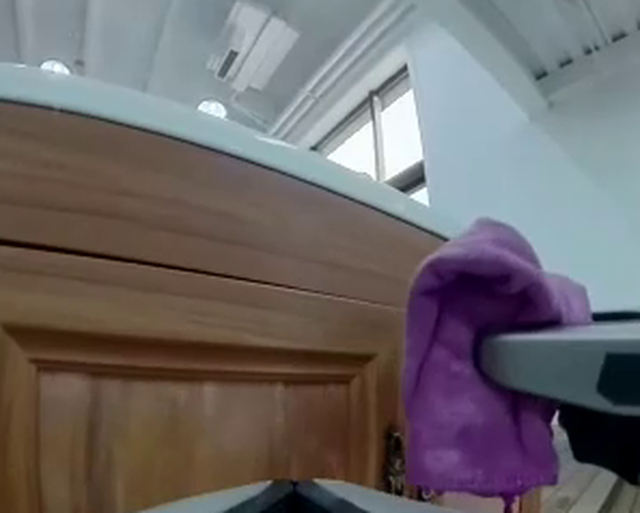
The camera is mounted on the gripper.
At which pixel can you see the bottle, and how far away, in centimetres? No bottle in this image.
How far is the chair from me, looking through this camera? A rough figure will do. Chair not visible.
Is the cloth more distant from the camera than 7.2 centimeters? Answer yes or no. Yes.
